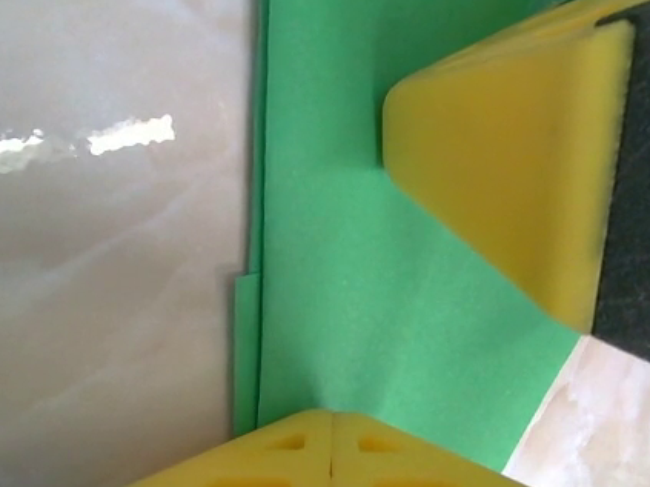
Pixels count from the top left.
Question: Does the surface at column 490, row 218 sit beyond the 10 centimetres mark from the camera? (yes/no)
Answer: no

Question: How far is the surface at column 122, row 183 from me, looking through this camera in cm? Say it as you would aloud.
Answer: seven centimetres

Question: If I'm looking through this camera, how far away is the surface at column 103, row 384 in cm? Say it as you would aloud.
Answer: seven centimetres

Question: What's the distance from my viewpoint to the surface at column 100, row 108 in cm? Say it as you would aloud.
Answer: seven centimetres

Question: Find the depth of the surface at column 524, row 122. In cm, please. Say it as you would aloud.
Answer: six centimetres

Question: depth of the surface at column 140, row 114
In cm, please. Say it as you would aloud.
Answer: seven centimetres

